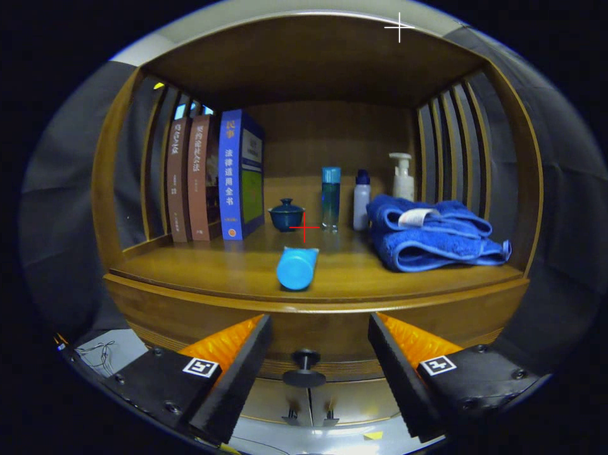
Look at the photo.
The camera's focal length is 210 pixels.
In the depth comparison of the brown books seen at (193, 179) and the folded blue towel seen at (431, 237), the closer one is the folded blue towel.
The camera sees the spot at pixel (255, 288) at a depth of 17.8 centimetres.
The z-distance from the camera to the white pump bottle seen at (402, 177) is 37.4 centimetres.
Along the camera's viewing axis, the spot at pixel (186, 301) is 15.2 centimetres out.
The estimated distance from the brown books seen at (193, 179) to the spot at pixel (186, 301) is 25.6 centimetres.
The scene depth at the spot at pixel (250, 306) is 15.1 centimetres.
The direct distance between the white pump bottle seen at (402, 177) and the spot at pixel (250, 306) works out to 37.9 centimetres.
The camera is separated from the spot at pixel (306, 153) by 46.6 centimetres.
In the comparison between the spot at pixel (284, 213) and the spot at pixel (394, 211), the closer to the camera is the spot at pixel (394, 211).
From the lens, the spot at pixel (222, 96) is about 36.1 centimetres away.
